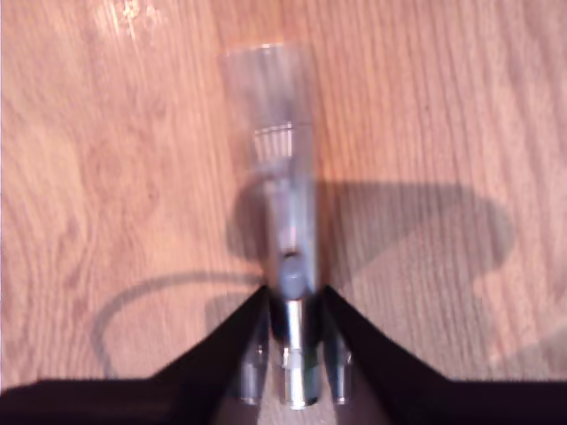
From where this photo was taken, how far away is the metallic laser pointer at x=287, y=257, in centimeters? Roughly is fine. 12 cm
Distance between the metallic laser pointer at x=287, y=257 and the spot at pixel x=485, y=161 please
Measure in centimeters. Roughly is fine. 7 cm
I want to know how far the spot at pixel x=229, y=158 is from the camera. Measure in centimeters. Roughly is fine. 12 cm
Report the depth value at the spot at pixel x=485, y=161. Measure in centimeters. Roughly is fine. 13 cm
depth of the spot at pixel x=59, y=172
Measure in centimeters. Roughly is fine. 12 cm
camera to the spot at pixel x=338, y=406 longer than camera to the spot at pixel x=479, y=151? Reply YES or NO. NO
